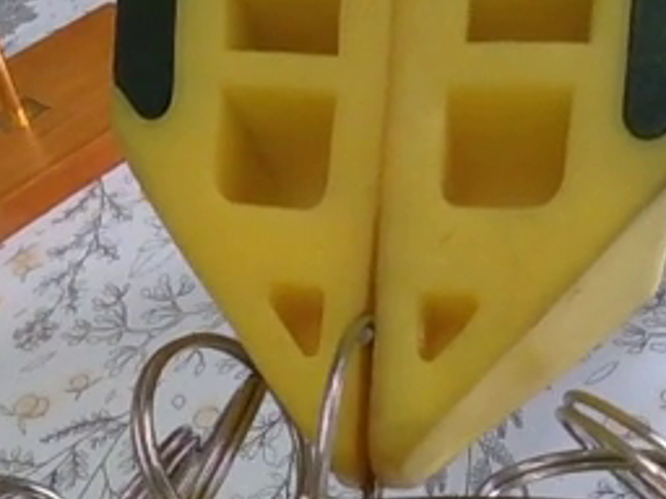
<question>Camera distance of point x=157, y=255 in millimeters? Tell me briefly.</question>
<answer>Roughly 415mm.</answer>
<question>Point x=110, y=315 vs point x=391, y=61, which is nearer the lens? Tell me briefly.</question>
<answer>Should be point x=391, y=61.</answer>
<question>What's the camera depth reading for point x=149, y=333 in millimeters? Tell me briefly.</question>
<answer>Approximately 380mm.</answer>
<question>Along the viewing direction, how far away is point x=29, y=222 in millimeters? Answer in a sentence.</question>
<answer>The camera is 449mm from point x=29, y=222.</answer>
<question>Estimate the distance from the camera to point x=349, y=235. I need it in millimeters. Tell me briefly.</question>
<answer>Around 85mm.</answer>
<question>Point x=464, y=419 is how far from the camera in millimeters? Tell me briefly.</question>
<answer>Maybe 87mm.</answer>
<question>distance between point x=149, y=333 and point x=464, y=419 in millimeters? Tell me briefly.</question>
<answer>Roughly 303mm in a straight line.</answer>
